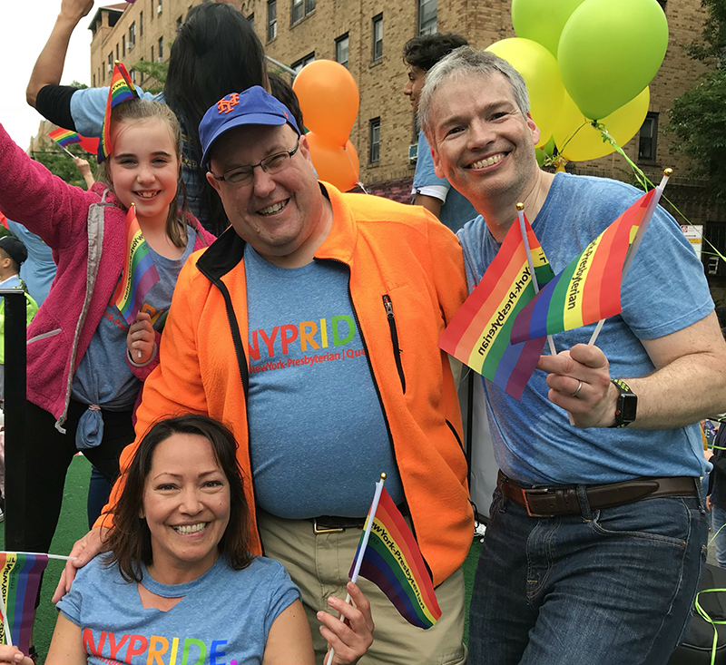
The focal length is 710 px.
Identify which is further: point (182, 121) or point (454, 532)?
point (182, 121)

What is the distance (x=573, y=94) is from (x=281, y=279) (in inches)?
97.5

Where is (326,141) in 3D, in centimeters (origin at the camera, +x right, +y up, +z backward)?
(-29, 152, -560)

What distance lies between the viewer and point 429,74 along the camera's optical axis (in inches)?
79.3

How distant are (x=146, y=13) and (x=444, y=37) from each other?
38268 mm

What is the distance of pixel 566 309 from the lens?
1.44 metres

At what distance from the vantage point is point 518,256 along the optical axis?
1.60 meters

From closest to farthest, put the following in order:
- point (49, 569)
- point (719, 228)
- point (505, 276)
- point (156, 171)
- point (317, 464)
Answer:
point (505, 276) → point (317, 464) → point (156, 171) → point (49, 569) → point (719, 228)

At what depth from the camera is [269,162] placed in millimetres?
2045

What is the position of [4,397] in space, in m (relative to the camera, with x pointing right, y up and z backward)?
(-1.17, -0.21, -2.31)

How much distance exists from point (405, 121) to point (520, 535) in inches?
669

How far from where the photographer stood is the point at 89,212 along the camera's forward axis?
240cm

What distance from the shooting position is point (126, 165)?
2461mm

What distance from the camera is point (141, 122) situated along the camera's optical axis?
244cm

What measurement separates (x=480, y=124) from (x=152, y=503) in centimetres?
142

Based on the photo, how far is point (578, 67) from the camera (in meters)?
3.68

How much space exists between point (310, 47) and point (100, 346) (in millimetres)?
21588

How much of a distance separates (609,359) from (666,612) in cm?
64

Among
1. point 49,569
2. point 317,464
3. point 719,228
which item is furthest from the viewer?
point 719,228

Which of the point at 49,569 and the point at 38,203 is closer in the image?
the point at 38,203

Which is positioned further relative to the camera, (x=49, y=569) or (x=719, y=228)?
(x=719, y=228)

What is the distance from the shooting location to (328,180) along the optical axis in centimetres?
559

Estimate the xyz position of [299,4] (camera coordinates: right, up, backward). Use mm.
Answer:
(-2024, 10513, -22688)
